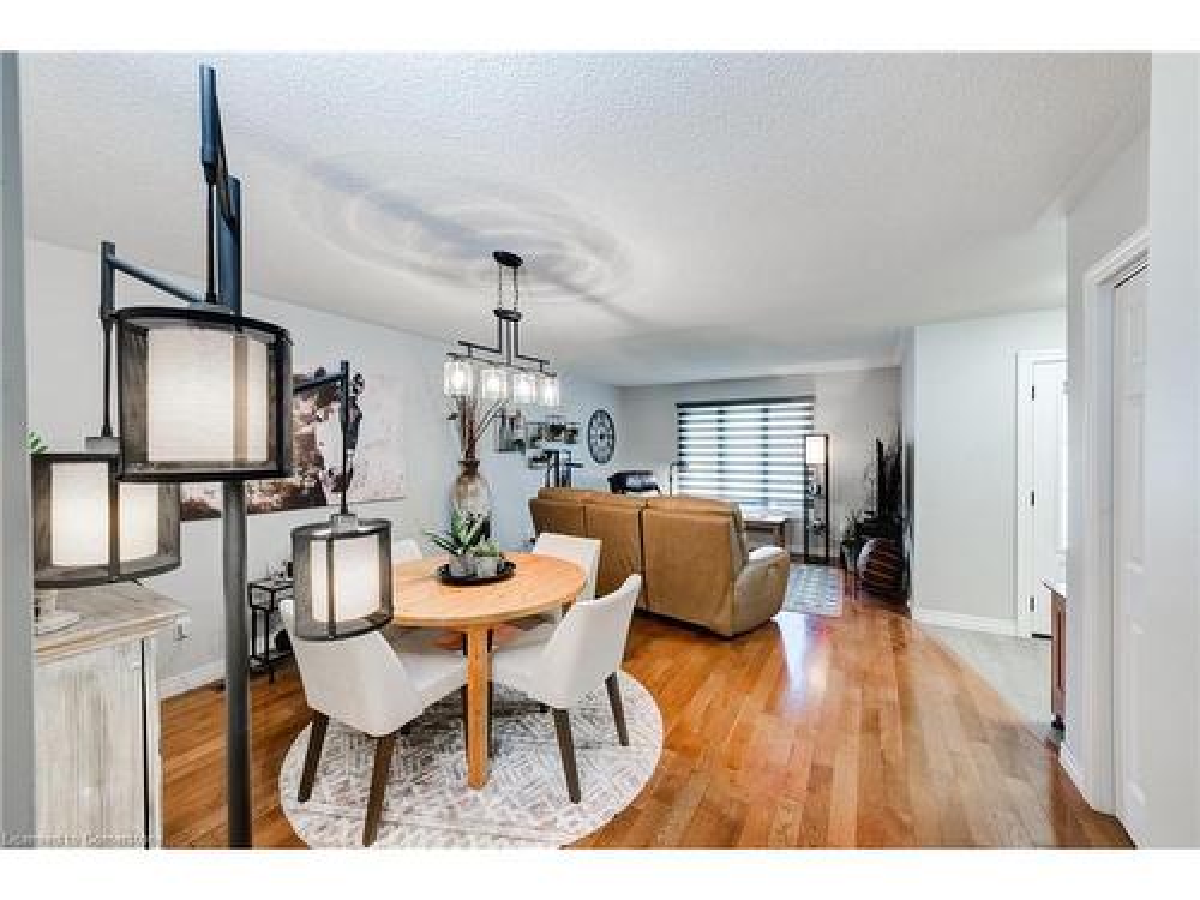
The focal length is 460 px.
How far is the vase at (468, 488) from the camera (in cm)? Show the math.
Edges: (473, 458), (473, 516)
Physical span ~ 28.7 cm
Span in the image = 516 - 458 = 58 px
Distance from the camera = focal length * physical span / span in the image = 460 * 28.7 / 58 = 227.6 cm
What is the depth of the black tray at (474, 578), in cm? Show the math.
Edges: (437, 576), (514, 572)
Physical span ~ 36.8 cm
Span in the image = sqrt((514 - 437)**2 + (576 - 572)**2) = 77 px
Distance from the camera = focal length * physical span / span in the image = 460 * 36.8 / 77 = 219.8 cm
